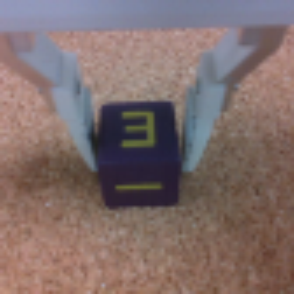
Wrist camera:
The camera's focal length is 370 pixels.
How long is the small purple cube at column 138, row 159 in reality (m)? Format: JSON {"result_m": 0.046}
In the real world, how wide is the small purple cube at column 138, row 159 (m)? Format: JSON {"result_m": 0.032}
